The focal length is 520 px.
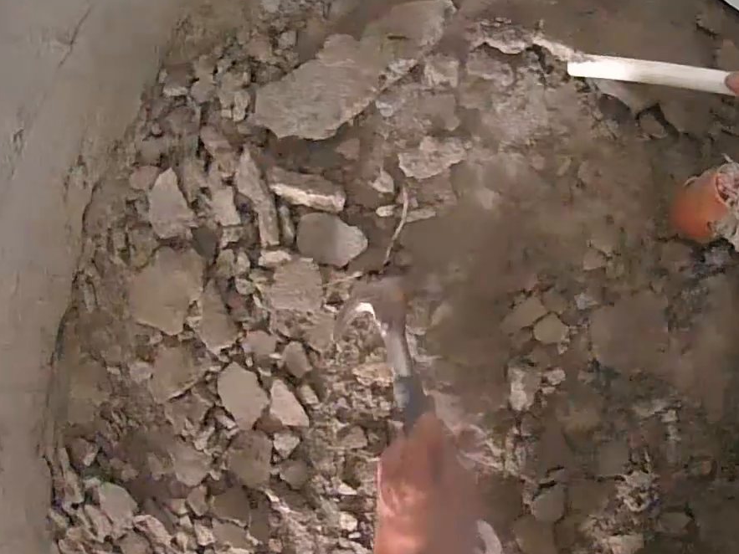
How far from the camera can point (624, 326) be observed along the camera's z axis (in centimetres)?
43.6

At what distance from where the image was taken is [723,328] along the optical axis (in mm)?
419

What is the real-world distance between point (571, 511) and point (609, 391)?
123 millimetres

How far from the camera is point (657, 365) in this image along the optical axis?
430 mm

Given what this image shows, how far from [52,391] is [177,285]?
0.214 meters

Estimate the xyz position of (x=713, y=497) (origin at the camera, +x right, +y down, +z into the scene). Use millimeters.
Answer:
(346, 229, 408)

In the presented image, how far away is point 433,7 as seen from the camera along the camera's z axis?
1.563 ft

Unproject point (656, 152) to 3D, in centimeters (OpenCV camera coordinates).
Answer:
(28.0, -12.8, 44.5)

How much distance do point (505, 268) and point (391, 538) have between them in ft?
0.835

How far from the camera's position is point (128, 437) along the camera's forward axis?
19.95 inches

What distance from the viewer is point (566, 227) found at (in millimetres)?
452

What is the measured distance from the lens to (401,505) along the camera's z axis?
35.5 cm

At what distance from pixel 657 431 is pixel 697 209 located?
8.84 inches

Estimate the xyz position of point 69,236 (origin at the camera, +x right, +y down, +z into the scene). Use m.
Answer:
(-0.308, -0.044, 0.459)

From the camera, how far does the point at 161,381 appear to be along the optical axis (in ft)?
1.658

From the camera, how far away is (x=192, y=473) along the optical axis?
0.488 m
